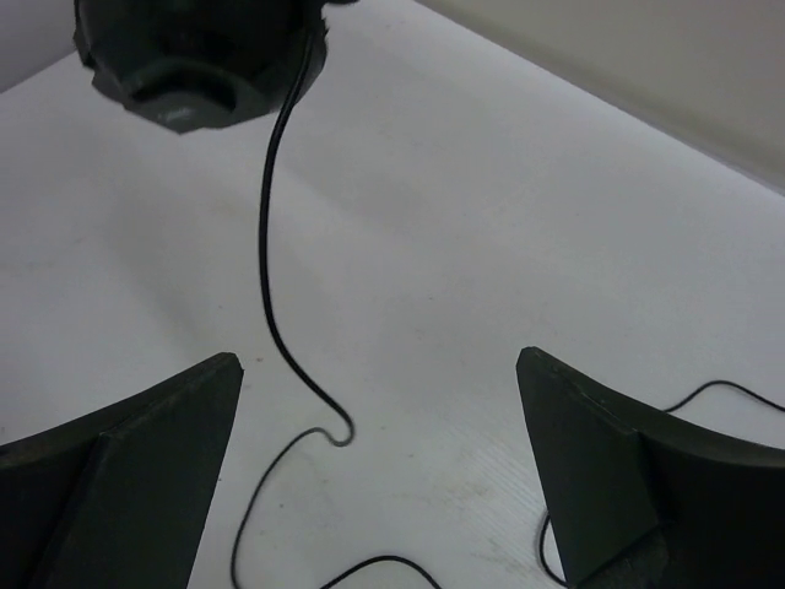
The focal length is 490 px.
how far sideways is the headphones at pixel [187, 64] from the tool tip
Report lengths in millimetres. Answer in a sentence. With respect to the gripper tips, the lateral displacement of the headphones at pixel [187, 64] is 66 mm left.
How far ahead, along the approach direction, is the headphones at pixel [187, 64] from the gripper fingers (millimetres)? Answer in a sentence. Counting only the direction the gripper points, the headphones at pixel [187, 64] is ahead of the jaw tips by 87 mm.
